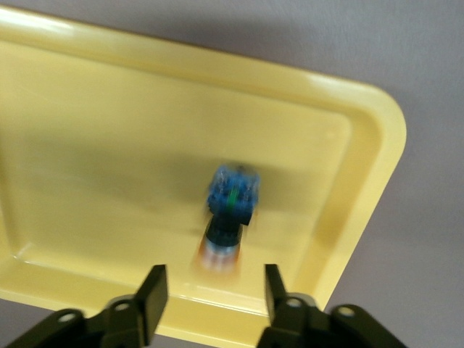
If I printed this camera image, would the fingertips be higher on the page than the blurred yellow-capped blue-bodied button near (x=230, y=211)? No.
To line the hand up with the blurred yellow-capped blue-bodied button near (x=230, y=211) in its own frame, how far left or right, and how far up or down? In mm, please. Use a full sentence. The in-plane displacement from the gripper axis to the blurred yellow-capped blue-bodied button near (x=230, y=211) amounts to 9 mm to the right and 29 mm up.
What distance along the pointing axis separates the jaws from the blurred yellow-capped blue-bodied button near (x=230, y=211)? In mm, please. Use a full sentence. The blurred yellow-capped blue-bodied button near (x=230, y=211) lies ahead of the gripper tips, along the gripper axis, by 41 mm.
